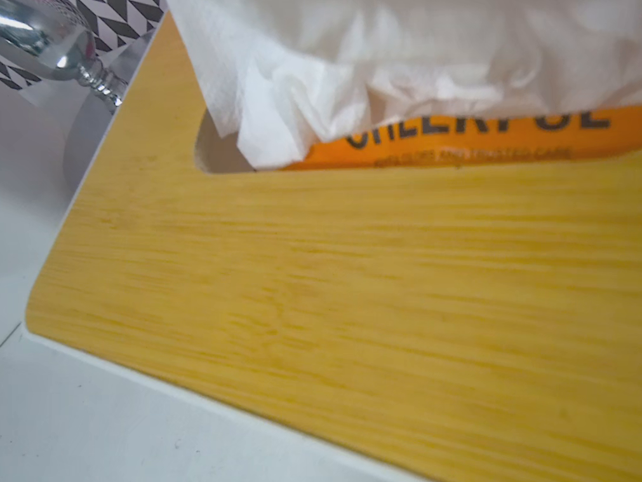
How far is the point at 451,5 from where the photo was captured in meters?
0.070

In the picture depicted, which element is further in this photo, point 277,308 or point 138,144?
point 138,144

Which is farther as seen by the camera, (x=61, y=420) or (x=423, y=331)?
(x=61, y=420)

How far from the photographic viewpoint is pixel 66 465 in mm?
249

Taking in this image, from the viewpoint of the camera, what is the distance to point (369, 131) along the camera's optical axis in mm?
95

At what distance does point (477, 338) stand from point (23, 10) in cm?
34.1

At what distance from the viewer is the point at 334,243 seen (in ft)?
0.286

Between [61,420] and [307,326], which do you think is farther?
[61,420]

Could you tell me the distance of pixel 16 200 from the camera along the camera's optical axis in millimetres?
323

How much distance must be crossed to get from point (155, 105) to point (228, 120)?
0.040m

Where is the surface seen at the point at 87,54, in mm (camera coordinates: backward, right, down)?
(-329, -152, -112)

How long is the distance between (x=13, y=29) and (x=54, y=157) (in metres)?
0.097

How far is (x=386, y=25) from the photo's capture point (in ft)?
0.256

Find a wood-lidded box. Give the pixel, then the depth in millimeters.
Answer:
(470, 316), 65 millimeters

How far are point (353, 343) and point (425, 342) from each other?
0.55 inches

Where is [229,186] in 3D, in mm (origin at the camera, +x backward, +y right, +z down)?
(-115, -22, -12)

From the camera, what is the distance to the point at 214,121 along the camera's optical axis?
127 millimetres

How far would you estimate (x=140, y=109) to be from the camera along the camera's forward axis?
0.157m
